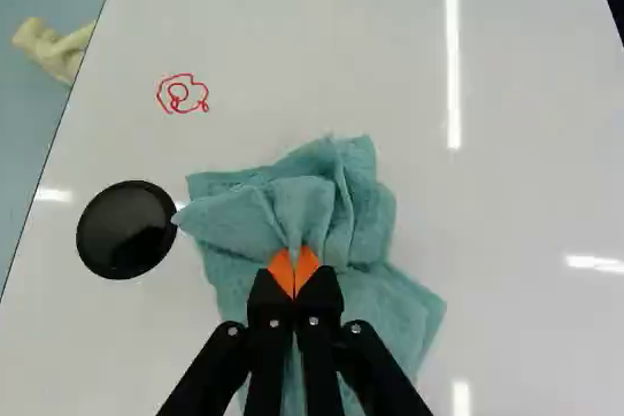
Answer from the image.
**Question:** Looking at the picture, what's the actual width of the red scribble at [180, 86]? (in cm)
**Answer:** 5.3 centimeters

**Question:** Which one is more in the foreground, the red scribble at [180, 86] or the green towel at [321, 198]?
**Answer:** the green towel

